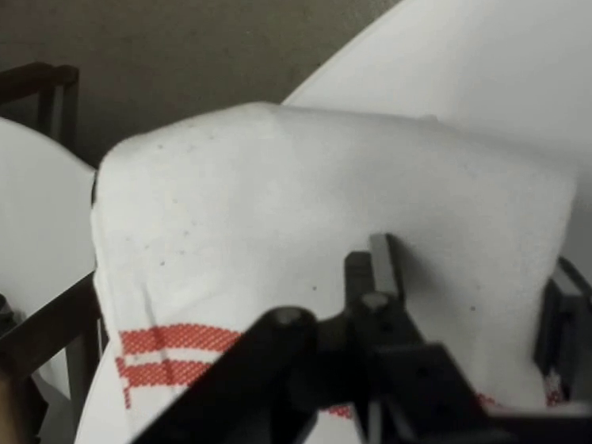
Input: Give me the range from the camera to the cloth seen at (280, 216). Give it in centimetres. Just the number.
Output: 17.4
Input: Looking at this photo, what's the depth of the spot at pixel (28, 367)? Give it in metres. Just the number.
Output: 0.548
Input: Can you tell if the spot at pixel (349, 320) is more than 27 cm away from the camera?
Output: No
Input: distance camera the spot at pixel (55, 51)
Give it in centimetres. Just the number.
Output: 122.2
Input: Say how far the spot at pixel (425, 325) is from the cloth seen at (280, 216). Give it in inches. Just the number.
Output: 2.1
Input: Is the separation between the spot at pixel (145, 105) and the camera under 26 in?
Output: No
